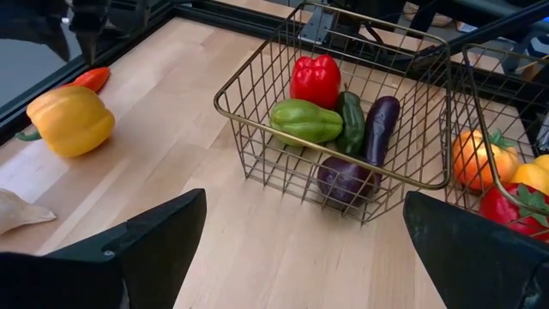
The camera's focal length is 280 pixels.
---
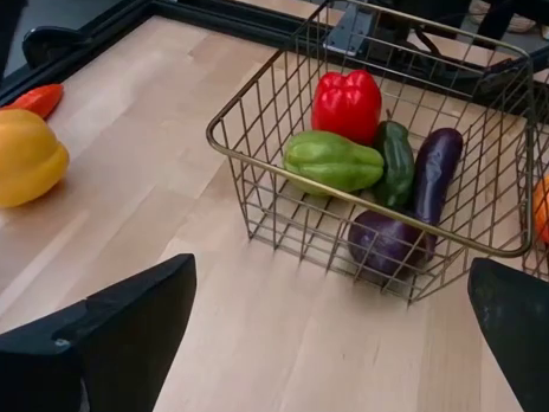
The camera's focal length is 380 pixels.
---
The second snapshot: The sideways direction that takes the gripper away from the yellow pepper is right.
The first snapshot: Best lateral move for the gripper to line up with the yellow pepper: left.
